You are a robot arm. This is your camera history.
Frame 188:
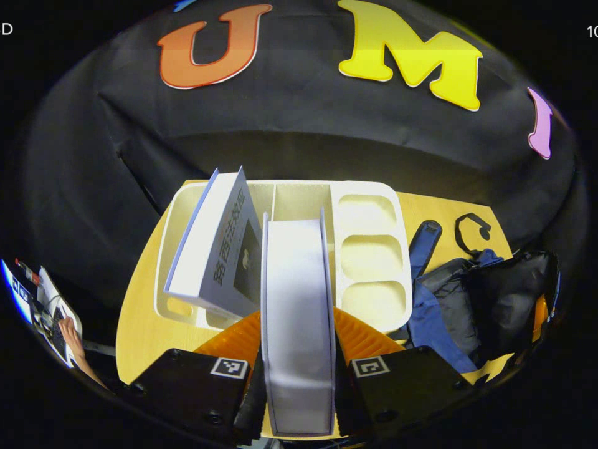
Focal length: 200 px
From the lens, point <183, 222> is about 287 mm away.
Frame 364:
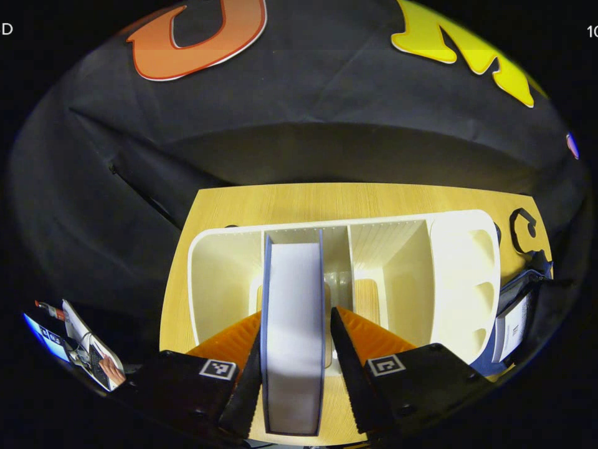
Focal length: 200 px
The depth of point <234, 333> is 96 mm.
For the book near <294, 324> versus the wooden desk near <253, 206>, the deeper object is the wooden desk.
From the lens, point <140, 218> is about 496 mm away.
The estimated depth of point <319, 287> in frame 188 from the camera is 122 mm.
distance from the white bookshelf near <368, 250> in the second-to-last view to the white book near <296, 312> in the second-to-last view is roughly 174 mm
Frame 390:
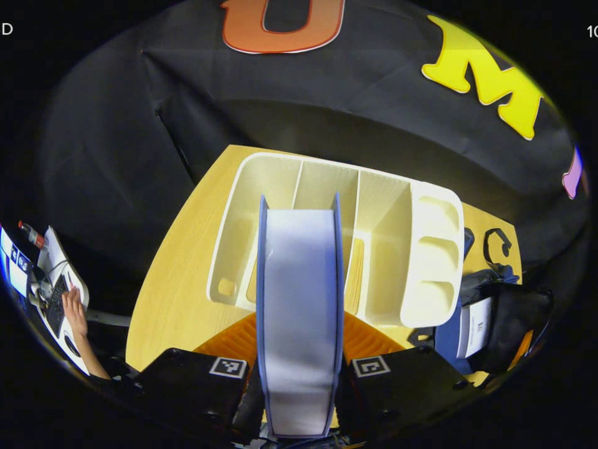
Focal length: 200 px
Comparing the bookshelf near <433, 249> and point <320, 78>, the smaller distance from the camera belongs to the bookshelf near <433, 249>.
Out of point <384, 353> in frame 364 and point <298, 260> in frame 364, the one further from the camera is point <298, 260> in frame 364.
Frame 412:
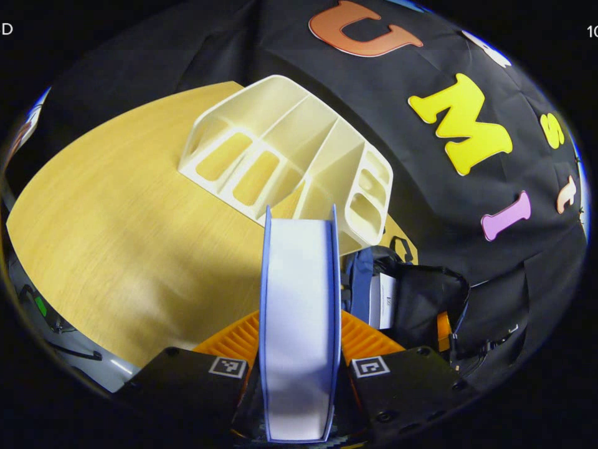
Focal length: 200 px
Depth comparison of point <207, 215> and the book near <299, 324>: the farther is point <207, 215>.
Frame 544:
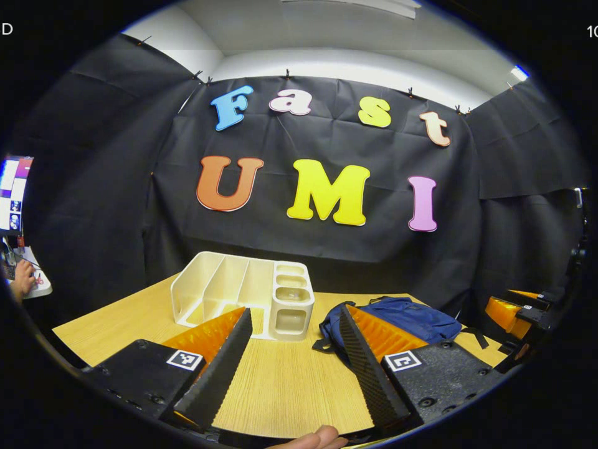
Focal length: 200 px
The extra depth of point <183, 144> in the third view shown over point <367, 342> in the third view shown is 424 mm.
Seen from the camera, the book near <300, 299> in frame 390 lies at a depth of 101 mm.
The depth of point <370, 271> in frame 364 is 324 mm.
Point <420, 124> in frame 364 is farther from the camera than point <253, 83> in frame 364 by 38 mm.
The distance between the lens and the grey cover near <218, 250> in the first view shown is 150 mm.
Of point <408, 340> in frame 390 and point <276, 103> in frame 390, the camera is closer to point <408, 340> in frame 390.
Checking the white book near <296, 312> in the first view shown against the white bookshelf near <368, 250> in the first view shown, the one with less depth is the white book.
